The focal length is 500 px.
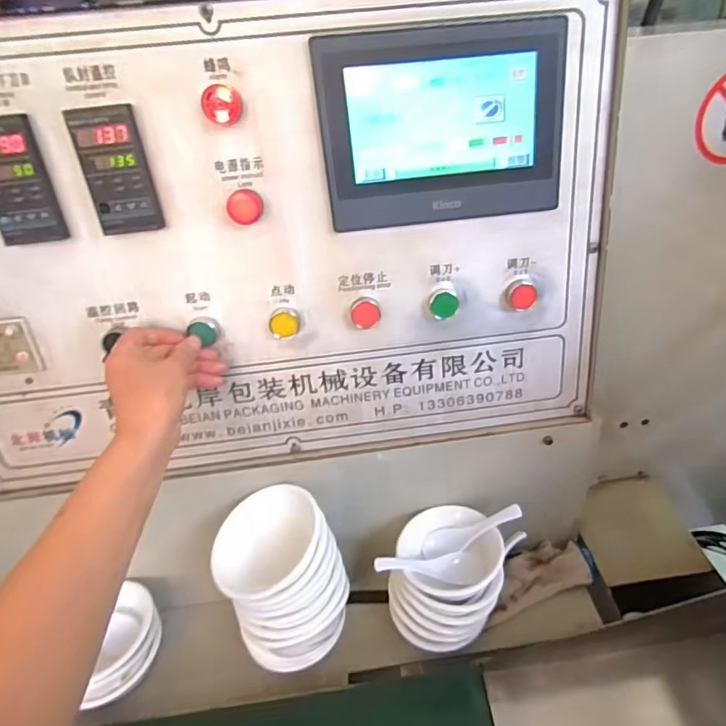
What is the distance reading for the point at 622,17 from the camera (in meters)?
0.372

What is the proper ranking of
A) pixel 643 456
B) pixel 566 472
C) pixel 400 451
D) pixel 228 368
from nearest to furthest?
pixel 228 368 < pixel 566 472 < pixel 400 451 < pixel 643 456

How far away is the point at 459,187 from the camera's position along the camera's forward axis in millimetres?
425

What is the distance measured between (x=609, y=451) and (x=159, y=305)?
0.603 metres

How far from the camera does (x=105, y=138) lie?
0.390 metres

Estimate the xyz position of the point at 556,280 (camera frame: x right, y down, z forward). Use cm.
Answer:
(18.8, -8.1, 47.2)

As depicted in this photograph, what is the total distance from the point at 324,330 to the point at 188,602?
41.8 cm

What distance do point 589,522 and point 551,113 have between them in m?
0.503

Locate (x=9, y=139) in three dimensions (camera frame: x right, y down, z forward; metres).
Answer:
(-0.269, -0.171, 0.388)

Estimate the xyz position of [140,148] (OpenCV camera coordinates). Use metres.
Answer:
(-0.175, -0.170, 0.398)

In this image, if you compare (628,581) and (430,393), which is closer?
(430,393)

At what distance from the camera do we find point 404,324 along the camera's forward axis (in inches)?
18.93

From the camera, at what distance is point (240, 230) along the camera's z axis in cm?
43.3

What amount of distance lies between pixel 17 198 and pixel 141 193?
95 millimetres

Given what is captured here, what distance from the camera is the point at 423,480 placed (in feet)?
2.027

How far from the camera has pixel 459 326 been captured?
48.4cm

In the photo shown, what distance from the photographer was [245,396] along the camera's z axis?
1.657 feet

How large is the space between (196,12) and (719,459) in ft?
2.944

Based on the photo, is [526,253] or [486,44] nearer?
[486,44]

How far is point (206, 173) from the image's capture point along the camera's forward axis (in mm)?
412

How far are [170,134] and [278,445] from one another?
1.014 ft

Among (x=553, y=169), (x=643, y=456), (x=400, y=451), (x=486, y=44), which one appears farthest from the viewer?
(x=643, y=456)

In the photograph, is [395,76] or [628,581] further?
[628,581]
